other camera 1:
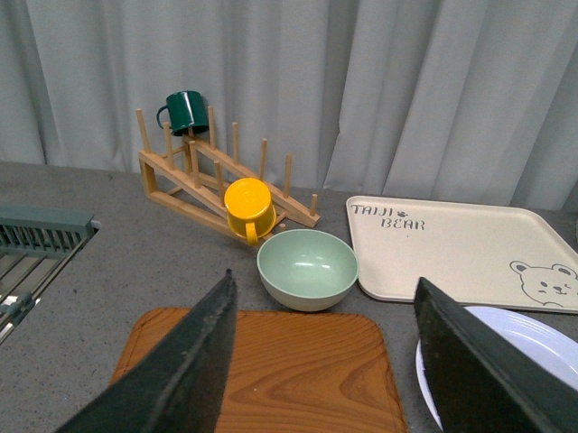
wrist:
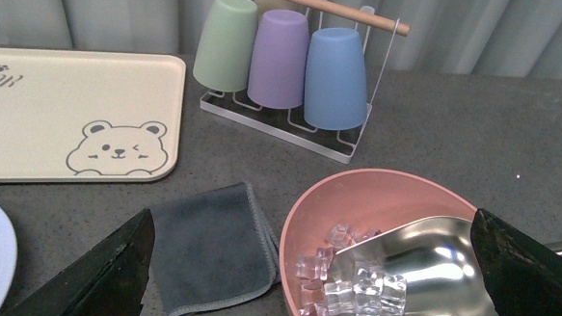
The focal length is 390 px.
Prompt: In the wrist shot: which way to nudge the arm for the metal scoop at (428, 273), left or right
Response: right

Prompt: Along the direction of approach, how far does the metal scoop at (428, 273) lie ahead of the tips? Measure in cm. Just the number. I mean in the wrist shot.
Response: 13.6

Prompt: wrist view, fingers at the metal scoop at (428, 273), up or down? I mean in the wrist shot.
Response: down

